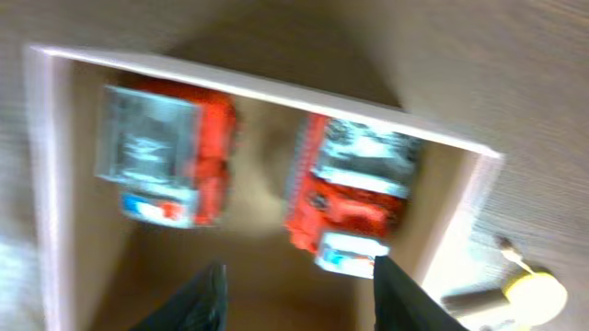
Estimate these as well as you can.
With the gripper as reference, the box near (317, 303) sits to the right.
The gripper's remaining advance to be level with the box near (317, 303) is 0.123 m.
In image space, the end effector points at the box near (317, 303) after moving down.
